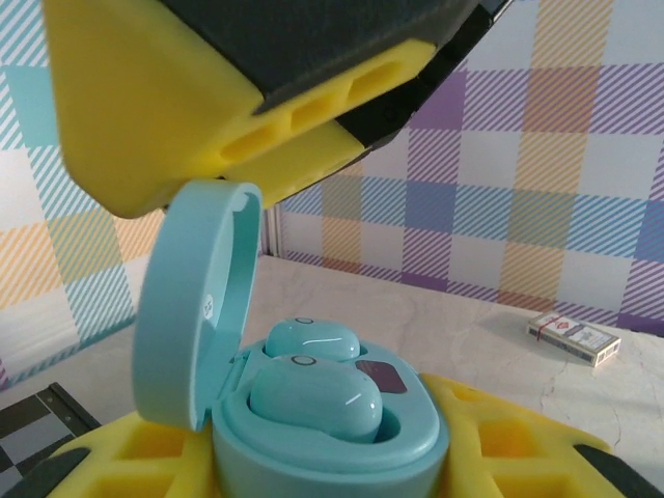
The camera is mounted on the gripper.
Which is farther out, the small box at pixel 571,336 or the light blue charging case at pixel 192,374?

small box

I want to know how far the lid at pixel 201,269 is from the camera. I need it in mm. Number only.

48

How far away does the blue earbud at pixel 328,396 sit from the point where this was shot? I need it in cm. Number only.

6

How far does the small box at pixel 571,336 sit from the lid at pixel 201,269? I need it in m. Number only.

0.57

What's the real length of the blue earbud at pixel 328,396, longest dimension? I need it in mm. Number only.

20

